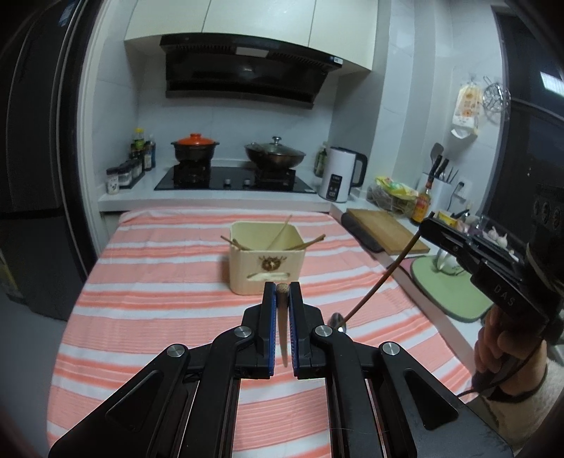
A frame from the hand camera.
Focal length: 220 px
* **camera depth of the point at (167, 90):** 90 cm
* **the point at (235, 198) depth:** 84 cm
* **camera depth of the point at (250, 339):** 7 cm
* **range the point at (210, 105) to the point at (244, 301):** 117 cm
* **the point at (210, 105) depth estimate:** 110 cm
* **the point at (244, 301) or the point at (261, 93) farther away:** The point at (261, 93)
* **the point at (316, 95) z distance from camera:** 112 cm
